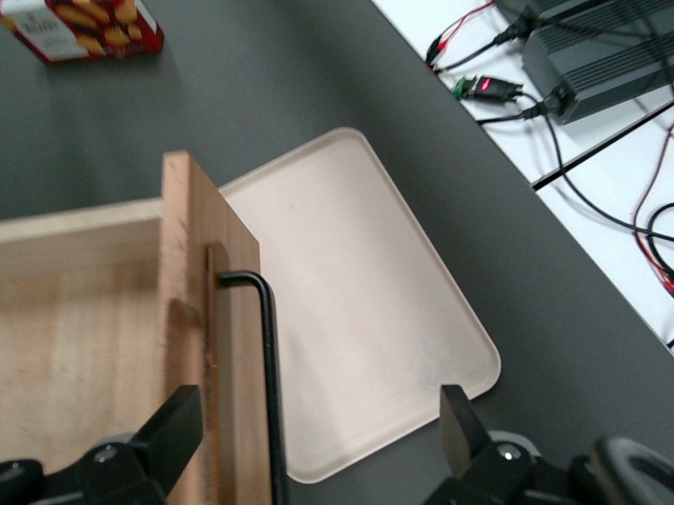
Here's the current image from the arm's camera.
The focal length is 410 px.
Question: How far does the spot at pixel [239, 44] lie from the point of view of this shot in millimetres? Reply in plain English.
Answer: Along the camera's viewing axis, the spot at pixel [239, 44] is 644 millimeters out.

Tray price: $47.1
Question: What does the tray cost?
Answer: $47.1

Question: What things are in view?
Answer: Wooden drawer, pale tray, snack-style box, cables, dark electronic device, gripper parts

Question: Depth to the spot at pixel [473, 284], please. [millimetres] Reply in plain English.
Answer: From where the picture was taken, the spot at pixel [473, 284] is about 484 millimeters away.

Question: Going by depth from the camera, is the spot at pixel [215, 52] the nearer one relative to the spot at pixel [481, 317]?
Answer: nope

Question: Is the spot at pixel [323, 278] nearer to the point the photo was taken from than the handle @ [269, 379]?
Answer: nope

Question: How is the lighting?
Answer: Fairly even, with soft shadows

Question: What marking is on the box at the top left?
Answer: The red box has a picture of golden-brown snack-like pieces and a white panel with a barcode.

